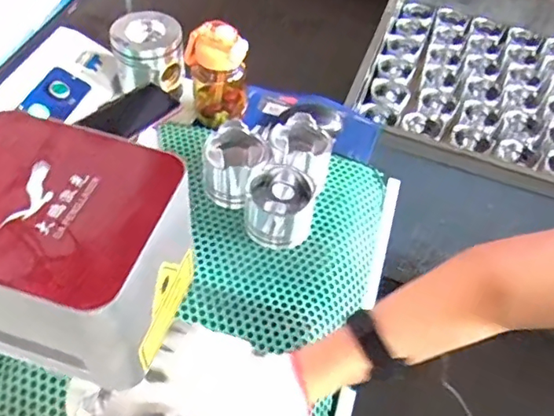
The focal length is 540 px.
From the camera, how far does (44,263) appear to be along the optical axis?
0.811ft

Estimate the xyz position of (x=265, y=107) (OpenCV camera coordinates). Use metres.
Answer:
(-0.020, -0.182, 0.981)

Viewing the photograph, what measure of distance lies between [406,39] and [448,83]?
0.199m

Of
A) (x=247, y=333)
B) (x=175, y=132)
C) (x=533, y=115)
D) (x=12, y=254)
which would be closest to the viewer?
(x=12, y=254)

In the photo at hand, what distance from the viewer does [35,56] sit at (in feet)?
3.077

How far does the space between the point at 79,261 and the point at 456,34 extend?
152.9cm

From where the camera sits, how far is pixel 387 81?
1356mm

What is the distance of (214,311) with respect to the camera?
681mm

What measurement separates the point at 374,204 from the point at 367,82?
522 millimetres

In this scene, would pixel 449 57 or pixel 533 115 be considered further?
pixel 449 57

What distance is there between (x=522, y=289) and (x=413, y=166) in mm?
727

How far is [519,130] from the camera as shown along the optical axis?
1.306 m

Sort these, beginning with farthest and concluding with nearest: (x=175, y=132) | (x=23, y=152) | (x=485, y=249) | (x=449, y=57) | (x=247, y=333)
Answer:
(x=449, y=57)
(x=175, y=132)
(x=247, y=333)
(x=485, y=249)
(x=23, y=152)

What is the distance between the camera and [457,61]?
1.464m

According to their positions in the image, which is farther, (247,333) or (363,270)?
(363,270)

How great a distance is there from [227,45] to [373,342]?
0.536 m

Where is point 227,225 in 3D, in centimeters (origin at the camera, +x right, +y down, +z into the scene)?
(-7.1, 2.5, 77.5)

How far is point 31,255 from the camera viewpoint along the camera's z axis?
0.249 metres

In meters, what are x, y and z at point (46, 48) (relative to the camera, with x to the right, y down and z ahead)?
(-0.401, -0.278, 0.946)

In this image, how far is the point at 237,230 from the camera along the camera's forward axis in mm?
767

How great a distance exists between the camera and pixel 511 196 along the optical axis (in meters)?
1.087

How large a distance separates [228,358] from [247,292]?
0.729 ft
